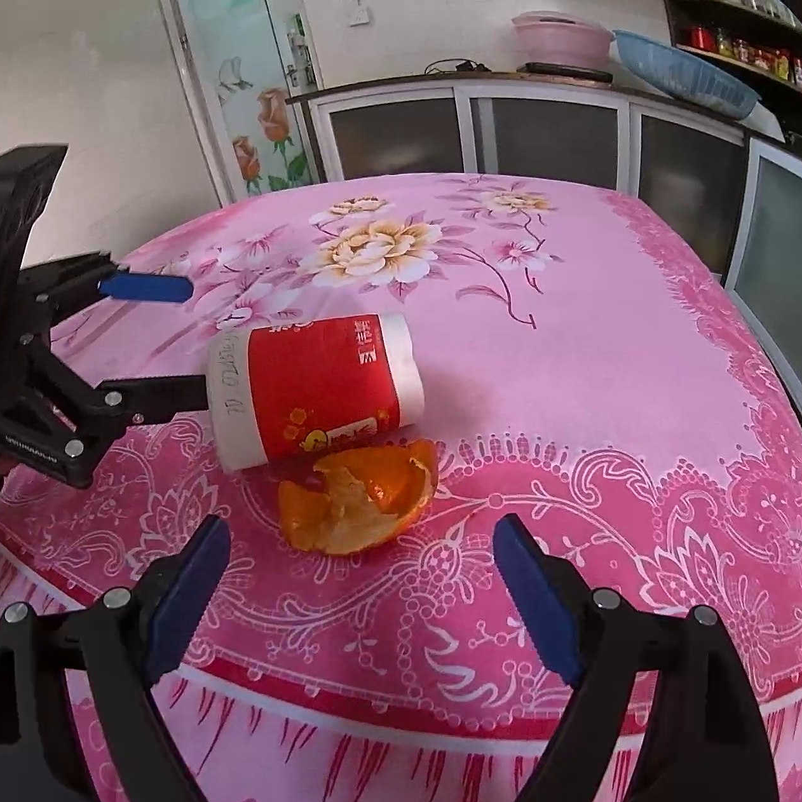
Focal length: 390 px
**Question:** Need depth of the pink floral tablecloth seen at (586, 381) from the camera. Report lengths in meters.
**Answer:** 0.195m

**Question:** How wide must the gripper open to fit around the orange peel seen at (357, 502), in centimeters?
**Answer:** 4.1cm

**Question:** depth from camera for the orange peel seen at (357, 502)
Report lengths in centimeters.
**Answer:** 15.0cm

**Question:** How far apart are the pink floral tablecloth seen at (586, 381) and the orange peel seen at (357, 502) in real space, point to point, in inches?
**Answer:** 5.7in

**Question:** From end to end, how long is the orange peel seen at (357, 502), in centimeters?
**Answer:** 6.4cm

